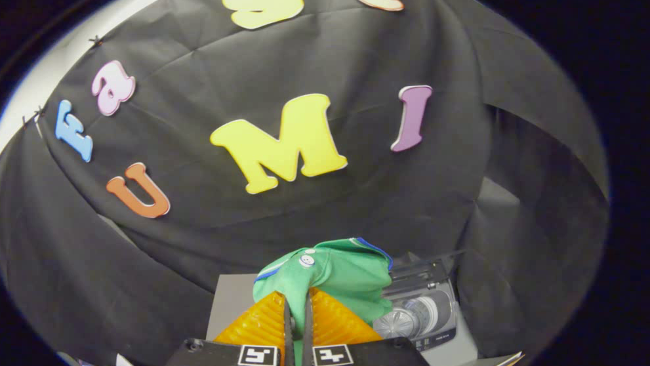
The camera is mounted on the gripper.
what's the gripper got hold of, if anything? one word Cloth
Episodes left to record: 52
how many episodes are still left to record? 52 episodes
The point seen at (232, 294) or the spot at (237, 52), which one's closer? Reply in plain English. I'd say the spot at (237, 52).
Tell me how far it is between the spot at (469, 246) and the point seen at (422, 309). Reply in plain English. About 50.0 centimeters.
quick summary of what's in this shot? A two-finger gripper is at a piece of green fabric in front of a black cloth backdrop with colourful letters on it.
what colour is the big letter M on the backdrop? The letter M is yellow.
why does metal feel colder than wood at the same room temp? Metal conducts heat away from your skin faster than wood does.
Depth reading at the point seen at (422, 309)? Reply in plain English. Roughly 57.0 centimeters from the viewpoint.
